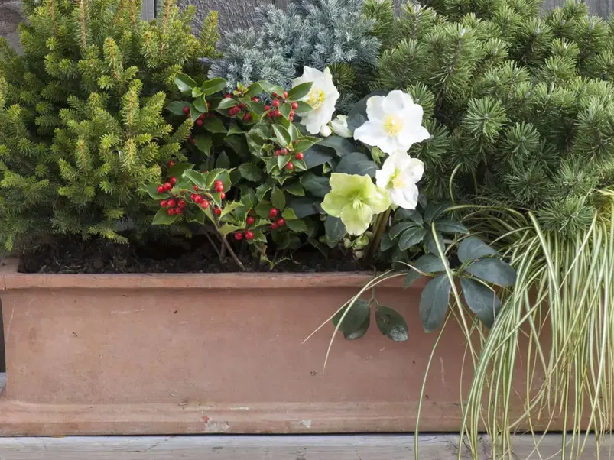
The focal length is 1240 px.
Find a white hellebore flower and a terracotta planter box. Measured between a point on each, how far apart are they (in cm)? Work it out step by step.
White hellebore flower: pixel (392, 123), depth ≈ 115.2 cm
Terracotta planter box: pixel (220, 357), depth ≈ 119.4 cm
Offset across the image ≈ 27.7 cm
Depth offset = 119.4 - 115.2 = 4.2 cm
Total distance = √(offset across the image² + depth offset²) = √(27.7² + 4.2²) = 28.0 cm
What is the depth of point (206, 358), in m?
1.194
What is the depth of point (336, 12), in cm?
125.1
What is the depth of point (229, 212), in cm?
115.6
